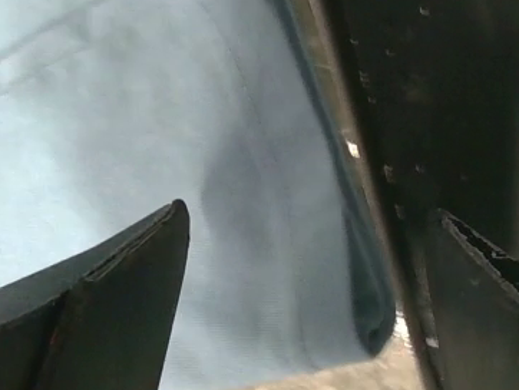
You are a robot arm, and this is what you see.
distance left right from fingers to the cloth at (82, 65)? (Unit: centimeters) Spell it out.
Seven centimetres to the left.

